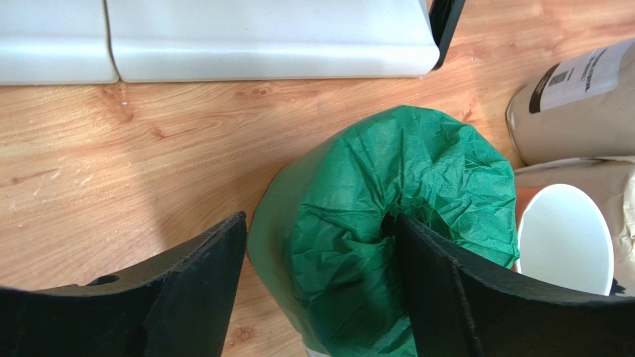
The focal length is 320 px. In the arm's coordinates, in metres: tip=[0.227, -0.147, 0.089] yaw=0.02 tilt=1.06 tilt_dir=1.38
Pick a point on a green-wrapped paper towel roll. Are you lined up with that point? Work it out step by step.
Green-wrapped paper towel roll: pixel (411, 164)
Spot straight below the gripper: (320, 222)
Offset right in the image: about 0.023 m
Offset up in the image: about 0.023 m
Image right, in the arm's axes = (cos(yaw), sin(yaw)) = (cos(0.02), sin(0.02)) = (1.000, 0.020)
Image up, in the arm's axes = (-sin(yaw), cos(yaw)) = (-0.020, 1.000)
Move = offset right * image right + offset up * image up = 0.023 * (1.000, 0.020) + 0.023 * (-0.020, 1.000) = (0.023, 0.023) m
Goal = tip + move = (0.227, -0.147) + (0.023, 0.023) = (0.250, -0.124) m
Distance to move = sqrt(0.023^2 + 0.023^2) = 0.033 m
Lined up (within 0.02 m)? 0.033 >= 0.02, so no
